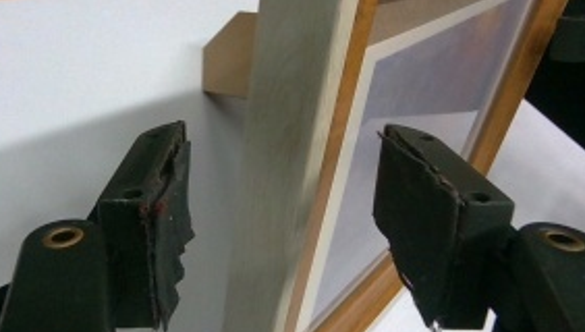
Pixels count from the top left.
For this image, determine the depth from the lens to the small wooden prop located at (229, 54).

About 11.4 inches from the camera.

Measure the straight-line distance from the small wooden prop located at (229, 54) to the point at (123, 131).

3.4 inches

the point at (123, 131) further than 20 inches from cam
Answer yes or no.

no

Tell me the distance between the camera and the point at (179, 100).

Estimated at 11.2 inches.

